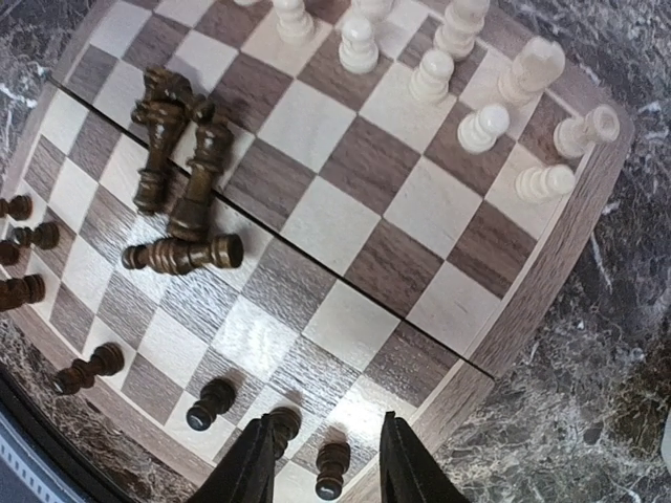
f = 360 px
Q1. Checking: how far is point x=351, y=223 from my camera right now (millimetres)?
A1. 141 millimeters

Q2. Give the depth of point x=249, y=75 relative to the camera. Report lengths in millimetres.
A2. 140 millimeters

Q3. Relative to the camera, is point x=298, y=102 farther off than point x=539, y=397? Yes or no?
A3. No

Q4. camera to point x=429, y=190 distance pls
Report lengths in millimetres.
A4. 137 millimeters

Q5. From where this photo was taken, how far away is point x=553, y=485 (millimetres)?
A5. 166 millimeters

Q6. Give me the direct distance from point x=539, y=397 to point x=553, y=485. Report lengths in millimetres.
A6. 77 millimeters

Q7. what is distance of point x=520, y=138 to the camera
Report lengths in millimetres.
A7. 131 millimeters

